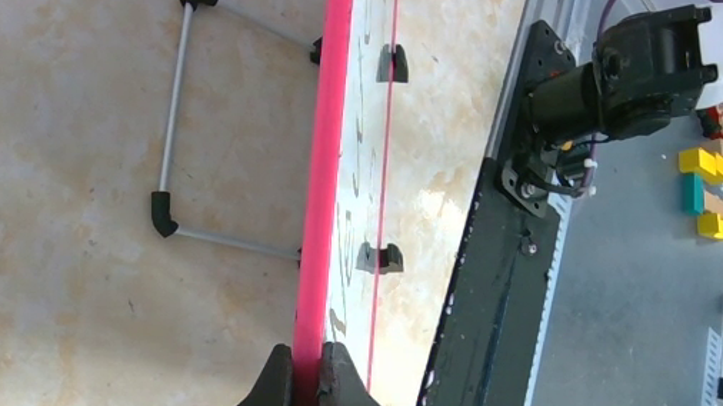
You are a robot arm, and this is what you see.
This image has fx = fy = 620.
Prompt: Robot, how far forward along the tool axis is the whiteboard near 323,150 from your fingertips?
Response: 30mm.

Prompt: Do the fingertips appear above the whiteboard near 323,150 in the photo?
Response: No.

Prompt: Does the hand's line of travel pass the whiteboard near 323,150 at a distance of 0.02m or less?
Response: No.

